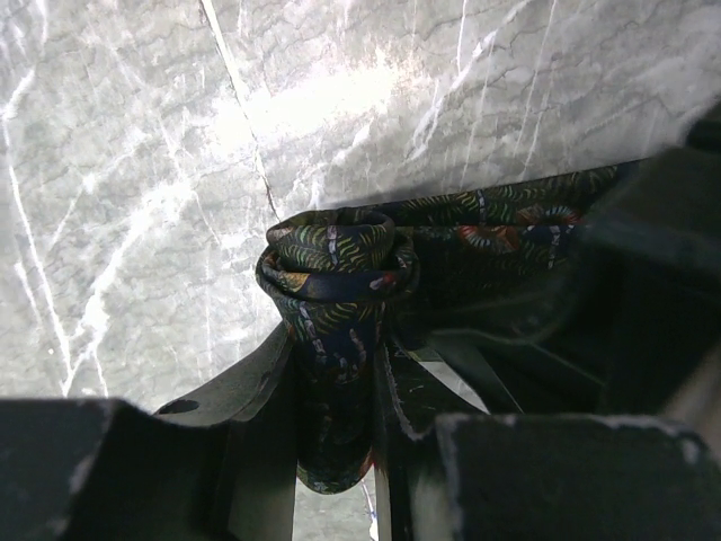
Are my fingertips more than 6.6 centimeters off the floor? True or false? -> false
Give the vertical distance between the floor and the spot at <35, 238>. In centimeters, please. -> 0.0 centimeters
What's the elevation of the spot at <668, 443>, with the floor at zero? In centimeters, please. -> 12.8 centimeters
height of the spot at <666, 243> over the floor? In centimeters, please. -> 10.3 centimeters
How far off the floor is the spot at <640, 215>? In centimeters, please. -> 9.9 centimeters
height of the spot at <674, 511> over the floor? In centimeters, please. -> 13.1 centimeters
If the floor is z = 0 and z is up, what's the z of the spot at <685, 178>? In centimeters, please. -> 9.3 centimeters
